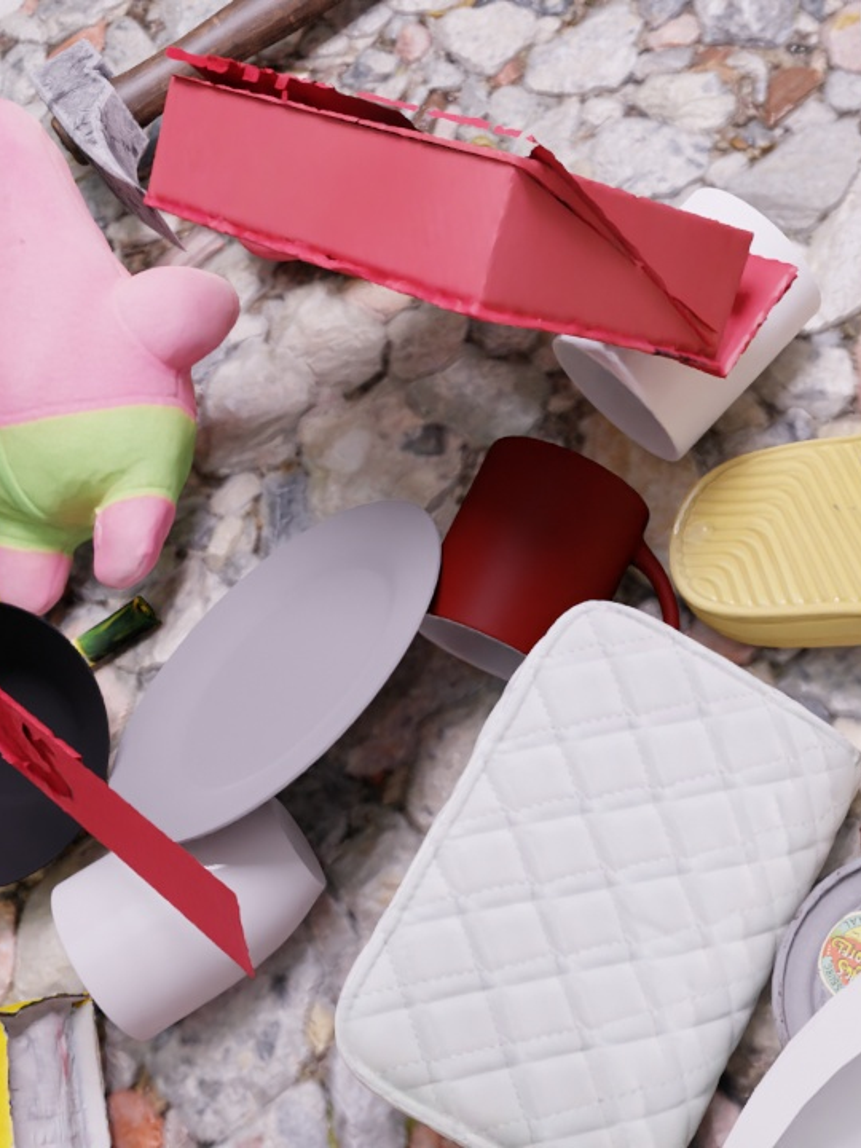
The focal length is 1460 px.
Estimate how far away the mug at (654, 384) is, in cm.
63.9
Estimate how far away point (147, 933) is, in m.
0.565
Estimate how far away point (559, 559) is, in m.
0.565
